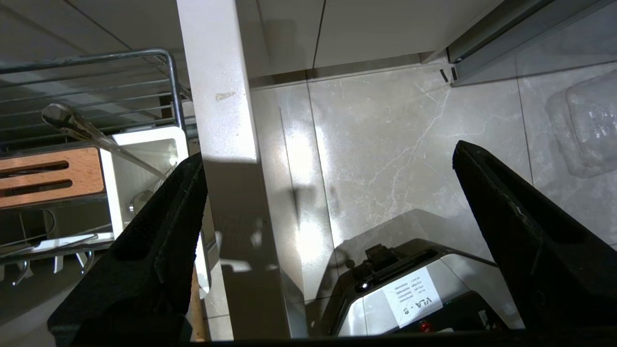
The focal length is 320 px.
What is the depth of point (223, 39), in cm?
12.7
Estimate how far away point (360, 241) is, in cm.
89.6
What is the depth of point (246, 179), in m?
0.126
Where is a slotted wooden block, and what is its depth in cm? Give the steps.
Location: (80, 176)
Endpoints: (46, 153), (52, 200)
Apparent size = sqrt((52 - 46)**2 + (200 - 153)**2) = 47 px
True size ~ 4.7 cm
Distance = focal length * true size / apparent size = 320 * 4.7 / 47 = 32.0 cm
